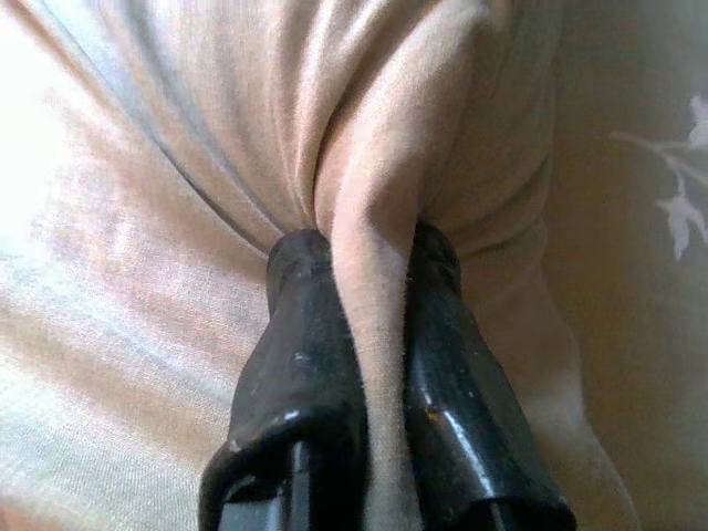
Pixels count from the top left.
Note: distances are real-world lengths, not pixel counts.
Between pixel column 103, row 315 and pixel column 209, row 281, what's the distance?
About 0.9 inches
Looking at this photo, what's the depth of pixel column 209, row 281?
About 3.9 inches
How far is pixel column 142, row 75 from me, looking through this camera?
About 3.6 inches
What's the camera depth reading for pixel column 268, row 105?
About 3.1 inches
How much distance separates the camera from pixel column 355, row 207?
About 2.5 inches
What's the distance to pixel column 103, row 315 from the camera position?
About 3.8 inches
